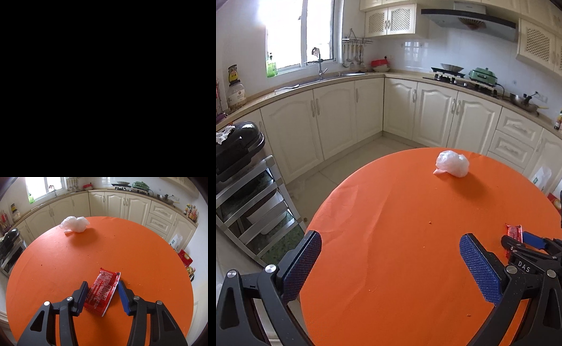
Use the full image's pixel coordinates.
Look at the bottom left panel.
### Wider than 50 mm? I mean the red snack wrapper seen at <102, 293>.
No.

### Depth to the red snack wrapper seen at <102, 293>, please. I need it in millimetres. A rough figure will do.
110

